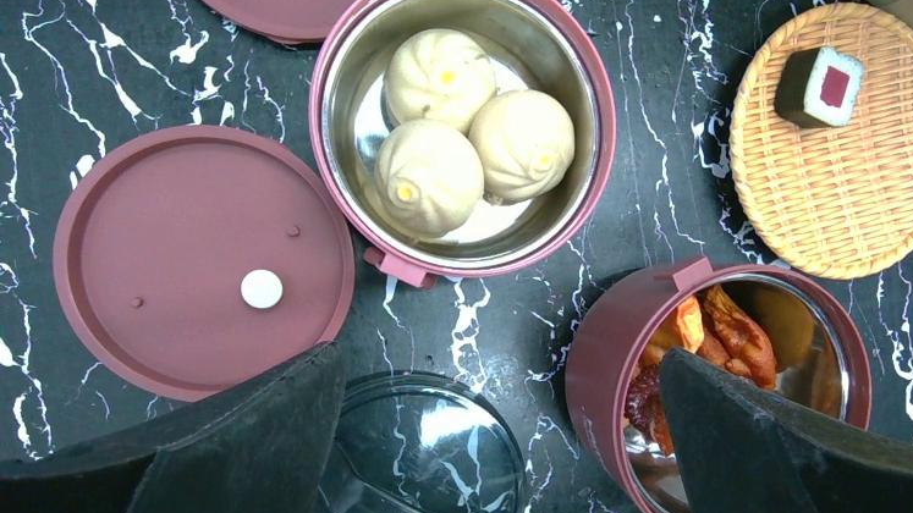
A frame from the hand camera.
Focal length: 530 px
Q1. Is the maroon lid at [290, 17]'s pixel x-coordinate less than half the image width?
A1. yes

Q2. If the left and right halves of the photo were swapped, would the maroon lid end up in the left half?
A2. no

